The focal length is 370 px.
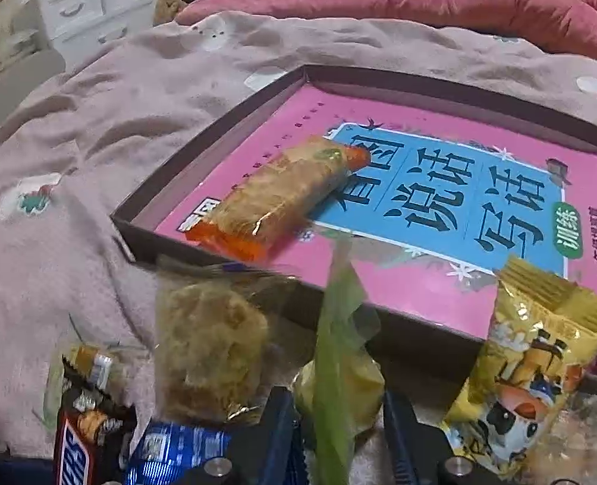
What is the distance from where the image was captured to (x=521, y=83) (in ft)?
0.974

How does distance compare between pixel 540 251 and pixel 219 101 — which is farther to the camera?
pixel 219 101

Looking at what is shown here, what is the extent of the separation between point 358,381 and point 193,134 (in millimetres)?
255

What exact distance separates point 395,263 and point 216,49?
1.542 feet

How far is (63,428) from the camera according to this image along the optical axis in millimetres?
98

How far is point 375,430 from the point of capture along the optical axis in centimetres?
11.6

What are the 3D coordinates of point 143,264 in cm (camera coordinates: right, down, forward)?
(-8.2, 0.9, 18.0)

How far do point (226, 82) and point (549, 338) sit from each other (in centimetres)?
36.6

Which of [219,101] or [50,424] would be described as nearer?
[50,424]

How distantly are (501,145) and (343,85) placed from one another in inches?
5.74

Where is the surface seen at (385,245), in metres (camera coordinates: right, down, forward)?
(0.043, 0.001, 0.178)

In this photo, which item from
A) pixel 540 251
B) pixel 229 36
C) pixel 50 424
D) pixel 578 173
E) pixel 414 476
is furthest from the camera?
pixel 229 36

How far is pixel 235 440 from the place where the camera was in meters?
0.084

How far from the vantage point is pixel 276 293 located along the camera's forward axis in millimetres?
129

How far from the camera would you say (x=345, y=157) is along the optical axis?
0.201 metres

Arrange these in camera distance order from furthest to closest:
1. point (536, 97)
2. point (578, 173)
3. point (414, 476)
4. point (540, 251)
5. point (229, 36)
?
point (229, 36) > point (536, 97) > point (578, 173) > point (540, 251) > point (414, 476)

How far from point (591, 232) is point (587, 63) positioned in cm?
33.7

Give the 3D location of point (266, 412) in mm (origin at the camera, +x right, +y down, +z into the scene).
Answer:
(-10, 48, 96)

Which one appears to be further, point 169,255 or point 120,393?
point 169,255

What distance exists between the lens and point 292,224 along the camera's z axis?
0.185 metres

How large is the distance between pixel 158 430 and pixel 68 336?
9.0cm

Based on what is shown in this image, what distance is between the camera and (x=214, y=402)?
0.116 m

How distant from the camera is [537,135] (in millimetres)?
239
